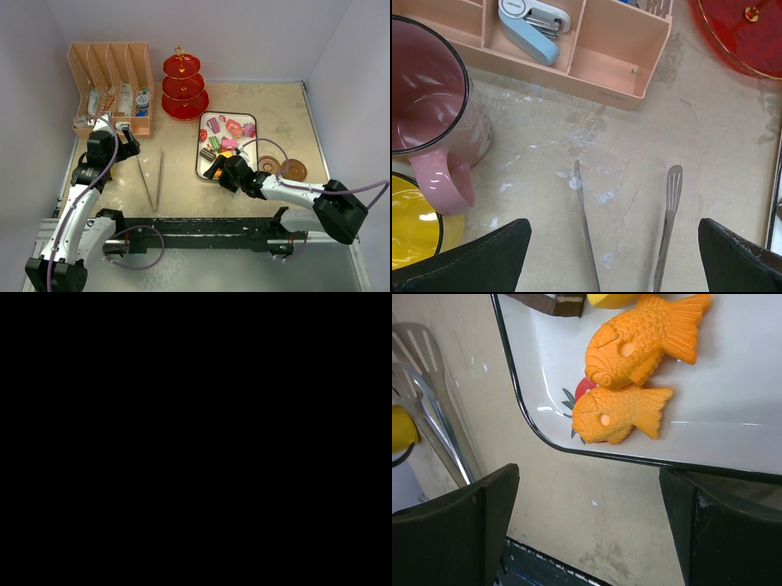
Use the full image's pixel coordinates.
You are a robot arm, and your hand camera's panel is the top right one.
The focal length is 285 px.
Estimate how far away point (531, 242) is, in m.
0.293
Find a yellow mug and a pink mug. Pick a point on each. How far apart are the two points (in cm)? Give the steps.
Yellow mug: at (414, 225), depth ≈ 25.6 cm
Pink mug: at (428, 131), depth ≈ 26.9 cm
Offset across the image ≈ 8.9 cm
Depth offset = 26.9 - 25.6 = 1.3 cm
Straight-line distance = √(offset across the image² + depth offset²) = √(8.9² + 1.3²) = 9.0 cm
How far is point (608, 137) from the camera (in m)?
0.332
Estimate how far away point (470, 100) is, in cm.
18.4
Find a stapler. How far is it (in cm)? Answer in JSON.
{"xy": [530, 22], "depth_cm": 27.0}
